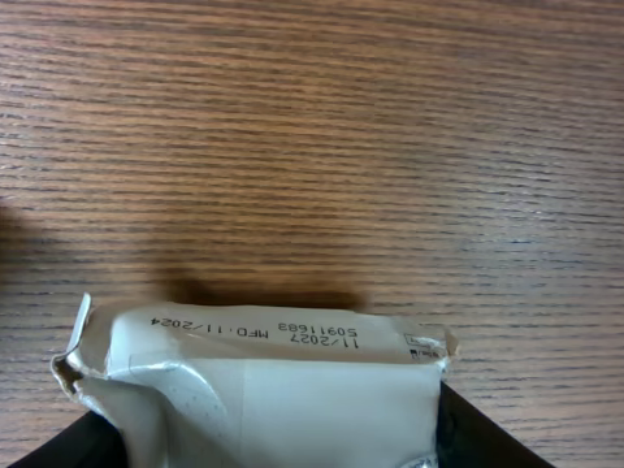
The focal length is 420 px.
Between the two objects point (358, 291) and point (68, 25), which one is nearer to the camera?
point (68, 25)

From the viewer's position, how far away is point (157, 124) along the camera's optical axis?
0.091 meters

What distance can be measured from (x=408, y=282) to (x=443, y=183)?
2.6 cm

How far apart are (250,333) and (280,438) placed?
1.9 cm

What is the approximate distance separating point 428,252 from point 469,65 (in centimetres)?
4.6

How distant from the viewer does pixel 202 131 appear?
0.307 feet

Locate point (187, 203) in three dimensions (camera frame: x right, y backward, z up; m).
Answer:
(-0.029, -0.096, 0.007)

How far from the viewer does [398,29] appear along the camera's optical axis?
0.317ft

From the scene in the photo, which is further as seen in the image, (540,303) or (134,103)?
(540,303)

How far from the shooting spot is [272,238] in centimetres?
10.1

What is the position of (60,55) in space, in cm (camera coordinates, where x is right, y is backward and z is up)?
(-5.3, -8.4, 3.7)

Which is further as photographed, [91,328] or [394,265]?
[394,265]

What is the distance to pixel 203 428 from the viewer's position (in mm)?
73

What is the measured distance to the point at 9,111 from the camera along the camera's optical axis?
85 mm

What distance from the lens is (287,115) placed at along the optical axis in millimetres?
96

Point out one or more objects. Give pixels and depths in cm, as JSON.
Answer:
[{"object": "packet", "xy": [264, 389], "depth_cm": 7.2}]

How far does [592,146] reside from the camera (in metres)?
0.112
